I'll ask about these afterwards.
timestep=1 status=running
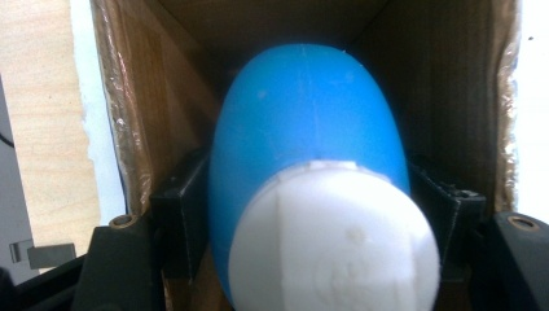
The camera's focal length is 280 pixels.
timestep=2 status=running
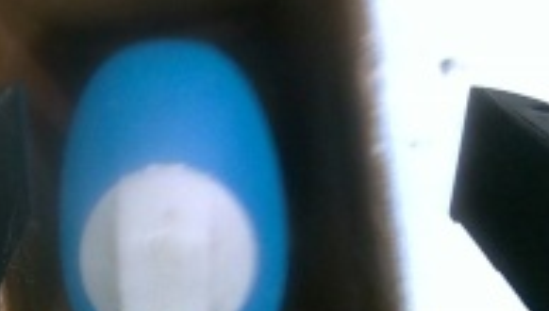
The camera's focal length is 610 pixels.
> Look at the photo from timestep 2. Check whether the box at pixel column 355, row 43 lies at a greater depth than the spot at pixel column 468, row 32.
nope
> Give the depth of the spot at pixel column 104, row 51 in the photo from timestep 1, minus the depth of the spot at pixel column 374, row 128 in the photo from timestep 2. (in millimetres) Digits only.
-81
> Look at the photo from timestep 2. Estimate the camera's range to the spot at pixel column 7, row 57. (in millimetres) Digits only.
155
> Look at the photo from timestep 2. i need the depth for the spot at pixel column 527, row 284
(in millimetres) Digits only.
96
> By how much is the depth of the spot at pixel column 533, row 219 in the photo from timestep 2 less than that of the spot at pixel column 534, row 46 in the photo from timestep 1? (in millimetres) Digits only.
131
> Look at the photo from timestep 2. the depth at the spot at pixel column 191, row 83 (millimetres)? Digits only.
138
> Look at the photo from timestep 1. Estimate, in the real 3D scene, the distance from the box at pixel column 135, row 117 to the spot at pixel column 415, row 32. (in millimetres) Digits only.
98
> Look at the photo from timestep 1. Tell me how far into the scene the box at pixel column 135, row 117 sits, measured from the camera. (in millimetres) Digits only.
72
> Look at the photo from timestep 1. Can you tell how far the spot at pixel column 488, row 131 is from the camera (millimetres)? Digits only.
72
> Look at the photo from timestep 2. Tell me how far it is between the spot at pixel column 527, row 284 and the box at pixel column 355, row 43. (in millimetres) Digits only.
68
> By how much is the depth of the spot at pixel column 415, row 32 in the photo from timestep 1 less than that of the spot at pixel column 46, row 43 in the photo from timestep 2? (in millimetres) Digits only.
93
